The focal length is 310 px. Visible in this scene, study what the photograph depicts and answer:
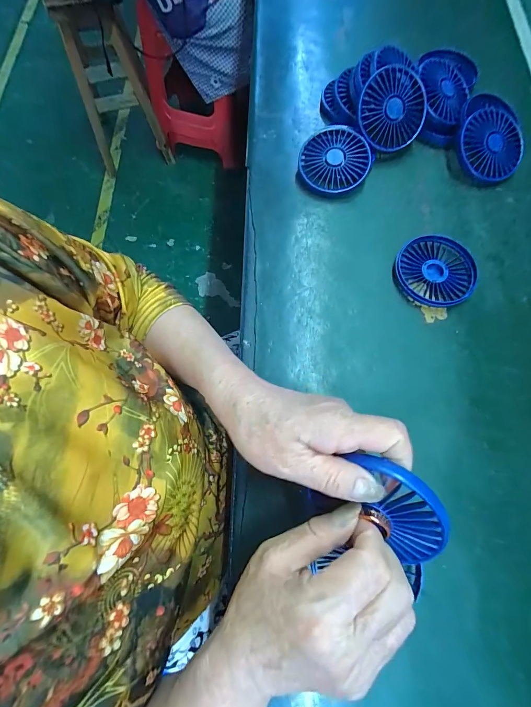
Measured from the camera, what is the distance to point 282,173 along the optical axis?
1.369ft

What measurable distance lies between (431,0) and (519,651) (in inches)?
36.97

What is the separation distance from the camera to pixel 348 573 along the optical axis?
0.165 metres

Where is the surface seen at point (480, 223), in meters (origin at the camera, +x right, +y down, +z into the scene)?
(0.266, -0.161, 0.390)

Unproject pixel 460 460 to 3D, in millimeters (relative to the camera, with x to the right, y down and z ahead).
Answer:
(190, 105, 307)

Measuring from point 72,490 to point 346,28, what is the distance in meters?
0.755

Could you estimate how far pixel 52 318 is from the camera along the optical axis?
17.8cm

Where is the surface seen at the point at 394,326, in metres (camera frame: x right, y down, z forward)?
(0.143, -0.030, 0.349)

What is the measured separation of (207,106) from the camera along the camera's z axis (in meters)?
1.146

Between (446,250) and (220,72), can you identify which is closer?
(446,250)

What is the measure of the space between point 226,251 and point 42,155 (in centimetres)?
79.8

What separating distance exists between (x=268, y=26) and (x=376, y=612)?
0.795 meters

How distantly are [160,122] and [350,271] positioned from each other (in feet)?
3.888

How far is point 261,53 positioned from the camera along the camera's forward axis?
50.5cm

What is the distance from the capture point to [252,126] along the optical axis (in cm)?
44.2

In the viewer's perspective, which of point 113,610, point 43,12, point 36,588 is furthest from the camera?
point 43,12

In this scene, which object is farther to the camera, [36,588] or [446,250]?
[446,250]

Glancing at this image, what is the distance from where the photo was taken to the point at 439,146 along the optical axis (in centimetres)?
42.7

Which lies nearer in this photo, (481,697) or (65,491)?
(65,491)

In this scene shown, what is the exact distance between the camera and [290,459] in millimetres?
184

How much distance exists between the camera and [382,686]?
0.250 meters

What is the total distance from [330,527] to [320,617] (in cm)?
4.6

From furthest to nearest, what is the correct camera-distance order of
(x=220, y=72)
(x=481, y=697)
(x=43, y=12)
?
(x=43, y=12) → (x=220, y=72) → (x=481, y=697)
